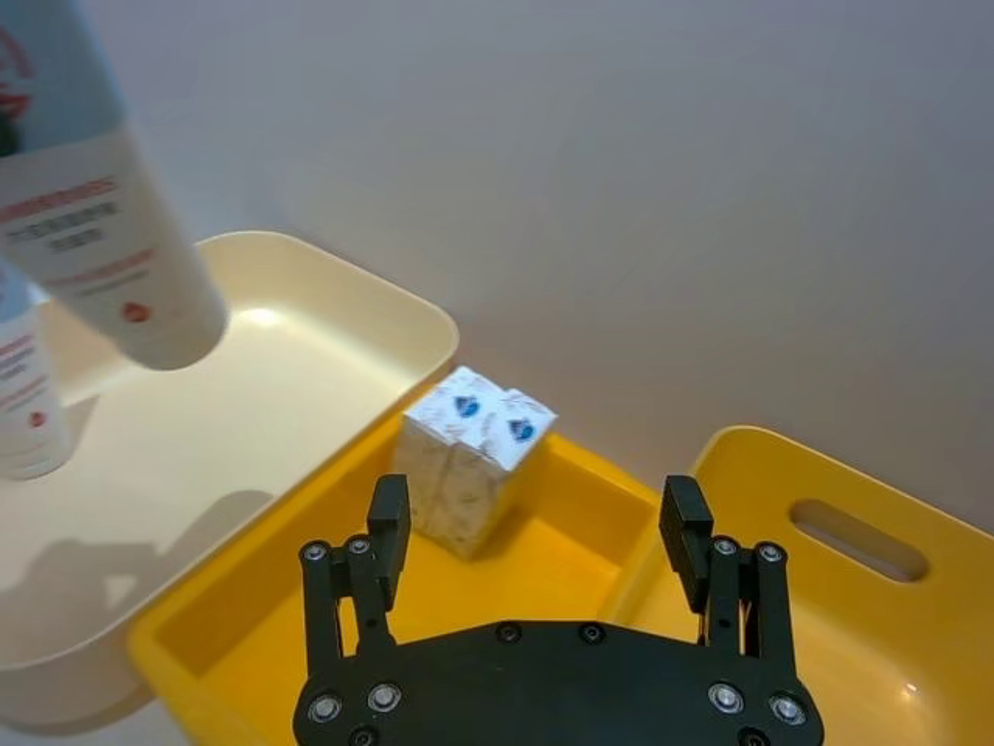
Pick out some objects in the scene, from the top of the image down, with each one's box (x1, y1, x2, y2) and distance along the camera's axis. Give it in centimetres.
1. cream plastic bin: [0, 232, 458, 727], 42.2 cm
2. yellow plastic bin: [130, 418, 994, 746], 38.2 cm

